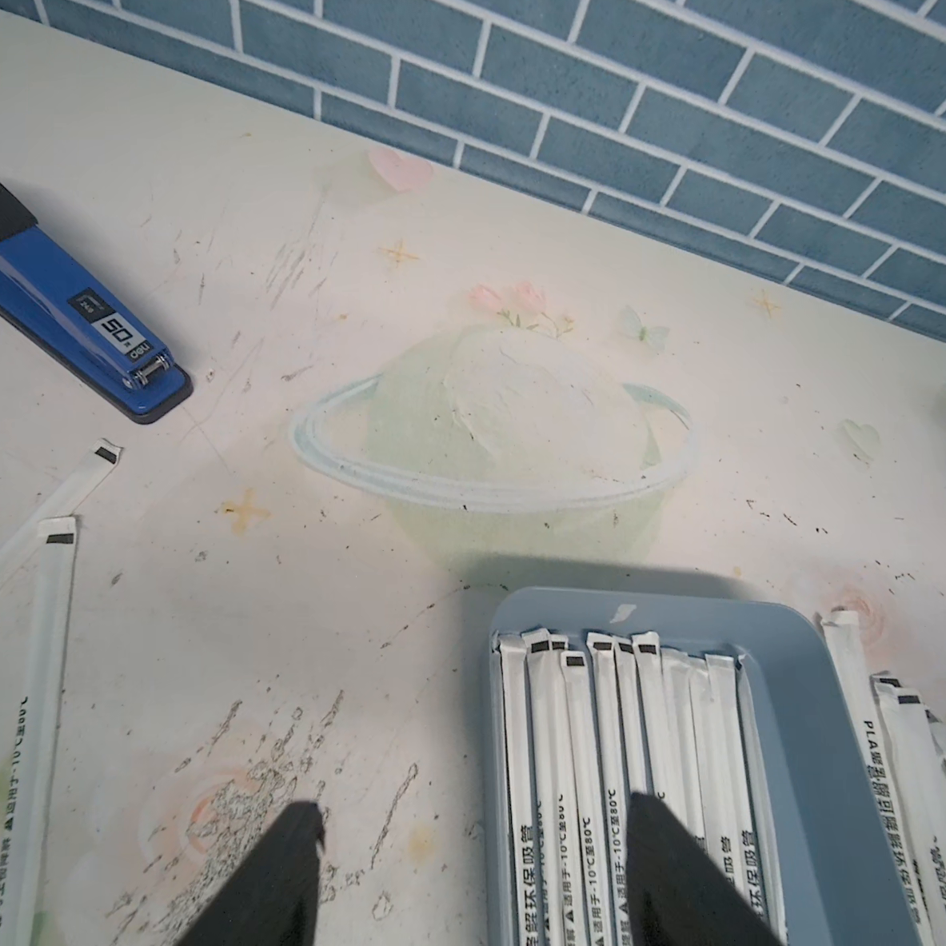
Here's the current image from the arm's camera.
Find the left/right offset of the blue stapler @ (1, 257) relative to the tips of the gripper. I need it in inches. Number only. Positive means right.
-8.7
how far do I still have to push forward to be even with the blue stapler @ (1, 257)
I need it in inches. Number only.
8.4
